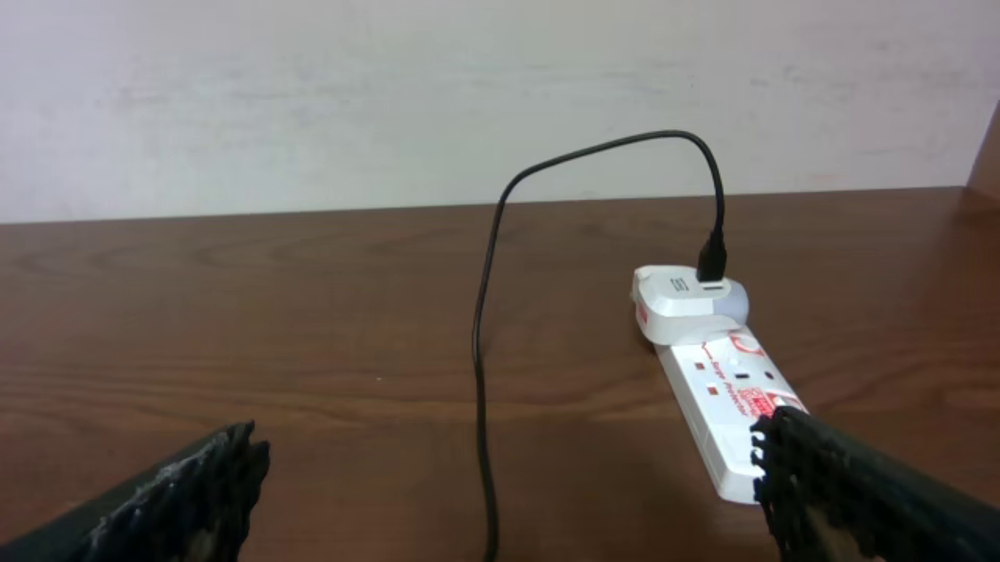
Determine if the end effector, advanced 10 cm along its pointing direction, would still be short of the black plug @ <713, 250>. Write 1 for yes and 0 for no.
1
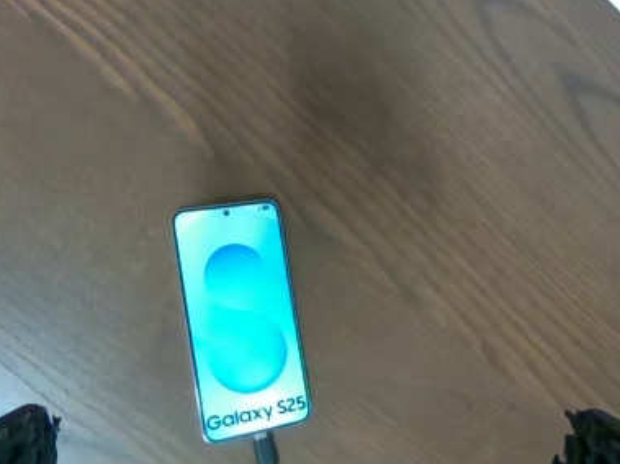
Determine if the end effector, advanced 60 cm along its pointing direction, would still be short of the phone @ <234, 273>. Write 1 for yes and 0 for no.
0
